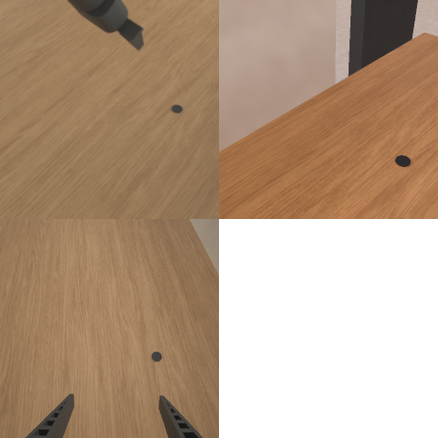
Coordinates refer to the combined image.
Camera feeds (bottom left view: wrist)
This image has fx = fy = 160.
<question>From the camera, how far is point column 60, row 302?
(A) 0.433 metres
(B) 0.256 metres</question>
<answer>A</answer>
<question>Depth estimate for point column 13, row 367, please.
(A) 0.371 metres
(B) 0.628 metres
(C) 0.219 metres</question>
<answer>A</answer>
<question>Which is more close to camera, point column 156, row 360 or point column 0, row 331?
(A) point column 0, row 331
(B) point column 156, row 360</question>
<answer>B</answer>
